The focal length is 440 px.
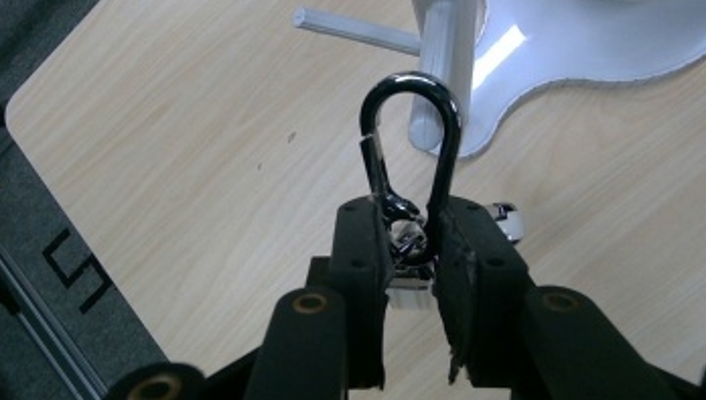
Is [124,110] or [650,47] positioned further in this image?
[124,110]

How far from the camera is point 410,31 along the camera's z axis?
0.316 meters

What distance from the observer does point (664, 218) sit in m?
0.271

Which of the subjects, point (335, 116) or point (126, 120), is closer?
point (335, 116)

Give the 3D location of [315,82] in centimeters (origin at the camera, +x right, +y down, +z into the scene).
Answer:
(-2.8, -8.8, 33.1)

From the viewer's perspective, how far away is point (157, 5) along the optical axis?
36.7 cm

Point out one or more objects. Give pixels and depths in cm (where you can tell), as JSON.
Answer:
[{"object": "black snap hook", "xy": [410, 149]}, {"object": "short peg", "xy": [354, 29], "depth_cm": 16.3}]

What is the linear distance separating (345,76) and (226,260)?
166mm

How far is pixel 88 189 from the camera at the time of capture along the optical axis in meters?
0.378

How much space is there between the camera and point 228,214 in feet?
1.126

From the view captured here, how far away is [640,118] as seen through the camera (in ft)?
0.906

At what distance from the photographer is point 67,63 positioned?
38.5cm

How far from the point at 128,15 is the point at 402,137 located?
0.834ft

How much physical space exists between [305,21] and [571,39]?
0.658 ft

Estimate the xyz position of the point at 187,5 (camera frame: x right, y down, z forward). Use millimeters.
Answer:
(-133, -157, 361)

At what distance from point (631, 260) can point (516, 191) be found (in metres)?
0.085

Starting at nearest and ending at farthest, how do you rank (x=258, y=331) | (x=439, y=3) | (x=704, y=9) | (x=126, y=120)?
(x=439, y=3) → (x=704, y=9) → (x=258, y=331) → (x=126, y=120)

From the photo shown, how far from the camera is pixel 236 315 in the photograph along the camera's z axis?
338 millimetres
